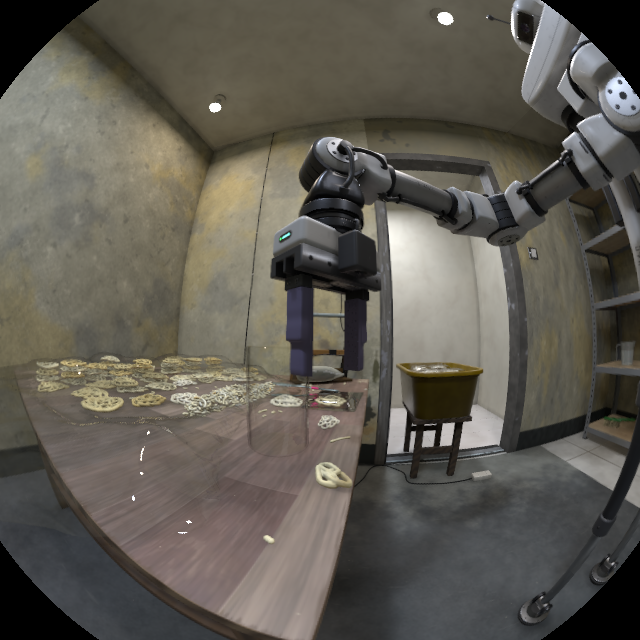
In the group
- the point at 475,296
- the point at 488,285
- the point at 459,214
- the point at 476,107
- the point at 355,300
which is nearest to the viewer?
the point at 355,300

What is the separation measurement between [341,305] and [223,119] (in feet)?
6.201

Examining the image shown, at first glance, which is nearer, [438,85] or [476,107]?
[438,85]

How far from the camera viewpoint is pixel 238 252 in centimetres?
151.7

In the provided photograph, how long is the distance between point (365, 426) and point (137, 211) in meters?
1.969

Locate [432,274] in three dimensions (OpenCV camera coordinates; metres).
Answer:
(1.288, -0.521, 2.439)

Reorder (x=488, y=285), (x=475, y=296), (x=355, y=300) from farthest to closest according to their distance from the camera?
1. (x=475, y=296)
2. (x=488, y=285)
3. (x=355, y=300)

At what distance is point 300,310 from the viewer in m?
0.187

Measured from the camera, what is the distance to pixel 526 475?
0.683 metres

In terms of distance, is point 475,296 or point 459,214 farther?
point 475,296

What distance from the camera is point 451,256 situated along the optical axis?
2402 millimetres

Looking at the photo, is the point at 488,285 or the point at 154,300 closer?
the point at 154,300

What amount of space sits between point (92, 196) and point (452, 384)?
214.1 cm

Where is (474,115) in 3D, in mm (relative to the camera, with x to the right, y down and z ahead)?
(1286, -1702, 1104)

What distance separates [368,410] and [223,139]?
2.522 metres

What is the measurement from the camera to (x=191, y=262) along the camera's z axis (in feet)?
5.304

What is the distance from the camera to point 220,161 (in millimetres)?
1707

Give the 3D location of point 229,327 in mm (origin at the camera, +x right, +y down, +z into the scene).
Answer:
(-598, 50, 1470)

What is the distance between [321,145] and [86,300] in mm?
1407

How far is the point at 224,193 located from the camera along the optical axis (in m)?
1.627

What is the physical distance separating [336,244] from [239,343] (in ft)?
4.483

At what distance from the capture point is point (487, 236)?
1.139 feet

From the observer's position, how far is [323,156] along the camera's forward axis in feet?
0.674
